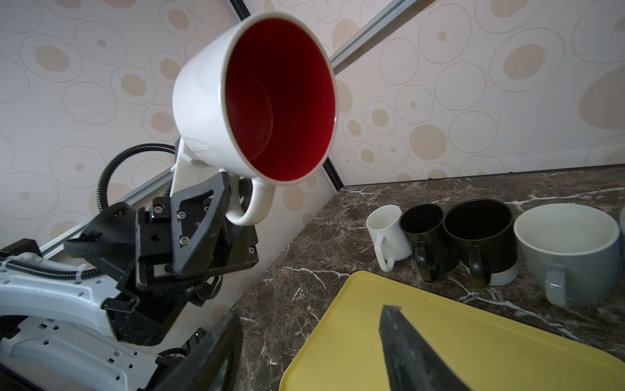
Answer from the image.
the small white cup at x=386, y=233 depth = 45 centimetres
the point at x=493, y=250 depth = 30 centimetres
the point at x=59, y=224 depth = 54 centimetres
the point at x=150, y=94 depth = 65 centimetres
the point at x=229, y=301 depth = 76 centimetres
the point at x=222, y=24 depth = 77 centimetres
